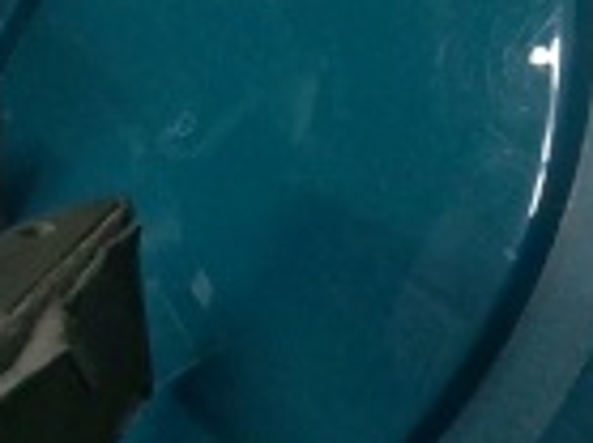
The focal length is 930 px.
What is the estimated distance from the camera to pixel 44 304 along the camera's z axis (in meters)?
0.078

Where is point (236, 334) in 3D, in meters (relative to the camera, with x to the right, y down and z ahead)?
(-0.006, 0.012, 0.100)

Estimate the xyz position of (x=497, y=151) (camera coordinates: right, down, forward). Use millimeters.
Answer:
(18, -6, 83)

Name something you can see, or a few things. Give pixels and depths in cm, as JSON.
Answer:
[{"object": "lid", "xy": [364, 172], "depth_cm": 9.4}]

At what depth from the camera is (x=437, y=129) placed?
8.8 centimetres

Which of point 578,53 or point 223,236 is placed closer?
point 578,53

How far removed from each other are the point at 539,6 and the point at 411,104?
1.6 cm

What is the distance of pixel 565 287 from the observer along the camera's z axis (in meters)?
0.076

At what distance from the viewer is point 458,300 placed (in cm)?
8.1

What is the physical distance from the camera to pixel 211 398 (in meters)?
0.102

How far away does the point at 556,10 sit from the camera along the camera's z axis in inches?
3.25

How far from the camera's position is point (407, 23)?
0.312ft

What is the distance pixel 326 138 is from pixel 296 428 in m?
0.030

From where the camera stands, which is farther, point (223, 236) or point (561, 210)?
point (223, 236)

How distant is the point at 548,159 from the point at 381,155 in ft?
0.064

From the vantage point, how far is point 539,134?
3.15 inches

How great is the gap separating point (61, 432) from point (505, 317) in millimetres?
37
